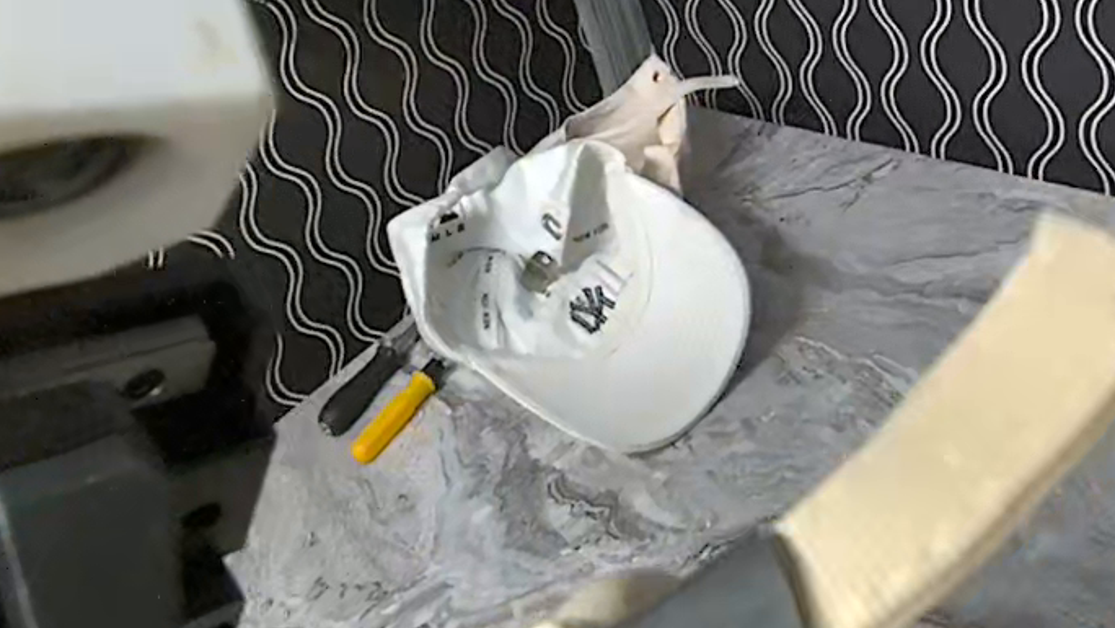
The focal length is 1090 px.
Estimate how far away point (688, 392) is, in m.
0.708
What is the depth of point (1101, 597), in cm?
51.6
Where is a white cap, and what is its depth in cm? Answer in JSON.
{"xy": [576, 287], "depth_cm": 78.0}
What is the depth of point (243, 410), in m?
0.153
